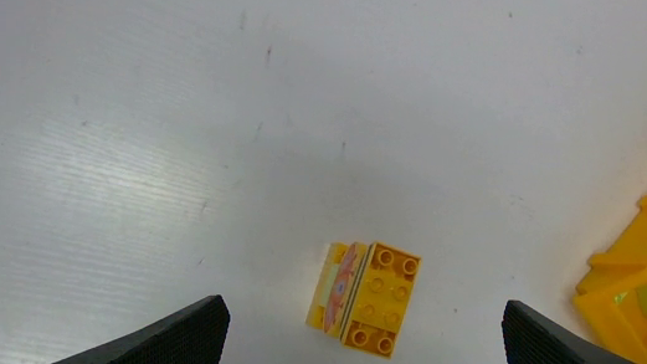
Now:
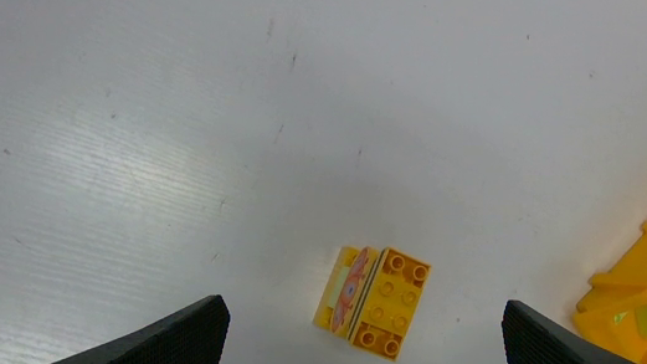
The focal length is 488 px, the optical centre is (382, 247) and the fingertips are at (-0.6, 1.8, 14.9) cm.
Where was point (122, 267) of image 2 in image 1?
[104, 279]
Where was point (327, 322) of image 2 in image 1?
[319, 321]
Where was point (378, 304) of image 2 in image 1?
[368, 301]
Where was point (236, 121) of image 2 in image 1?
[213, 120]
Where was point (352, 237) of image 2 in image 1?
[339, 233]
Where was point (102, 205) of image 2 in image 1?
[79, 216]
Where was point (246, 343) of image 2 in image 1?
[240, 346]
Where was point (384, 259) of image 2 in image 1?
[372, 254]
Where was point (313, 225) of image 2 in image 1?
[300, 223]
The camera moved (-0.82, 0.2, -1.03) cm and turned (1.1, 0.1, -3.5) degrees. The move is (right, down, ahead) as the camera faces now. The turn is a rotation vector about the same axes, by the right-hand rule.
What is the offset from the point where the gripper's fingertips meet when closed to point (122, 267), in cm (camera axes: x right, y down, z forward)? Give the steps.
Match in image 1: (104, 279)
Lens distortion: small
Without the rotation = (104, 279) rotated by (-1.1, -0.1, 3.5) degrees = (101, 271)
Parallax in x = 101 − 122 = -21 px
Pixels from centre = 101 − 382 = -281 px
Depth = (focal length × move right − pixels from centre × move ahead) / parallax = (488 × (-0.82) − (-281) × (-1.03)) / (-21) = (-400.16 − 289.43) / (-21) = -689.59 / (-21) = 32.8 cm
Right of the camera = (x − centre x) × depth / focal length = (122 − 382) × 32.8 / 488 = -17.5 cm
Down from the camera = (y − centre y) × depth / focal length = (267 − 247) × 32.8 / 488 = 1.3 cm
From the fingertips = (right, down, depth) − fingertips = (-17.5, 1.3, 32.8) − (-0.6, 1.8, 14.9) = (-16.9, -0.5, 17.9) cm
Between the fingers? no
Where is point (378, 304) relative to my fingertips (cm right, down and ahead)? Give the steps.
Match in image 1: (368, 301)
Lens distortion: small
Without the rotation = (368, 301) rotated by (-1.1, -0.1, 3.5) degrees = (364, 310)
Parallax in x = 364 − 378 = -14 px
Pixels from centre = 364 − 382 = -18 px
Depth = (focal length × move right − pixels from centre × move ahead) / parallax = (488 × (-0.82) − (-18) × (-1.03)) / (-14) = (-400.16 − 18.54) / (-14) = -418.7 / (-14) = 29.9 cm
Right of the camera = (x − centre x) × depth / focal length = (378 − 382) × 29.9 / 488 = -0.2 cm
Down from the camera = (y − centre y) × depth / focal length = (304 − 247) × 29.9 / 488 = 3.5 cm
From the fingertips = (right, down, depth) − fingertips = (-0.2, 3.5, 29.9) − (-0.6, 1.8, 14.9) = (0.4, 1.7, 15.0) cm
Between the fingers? no
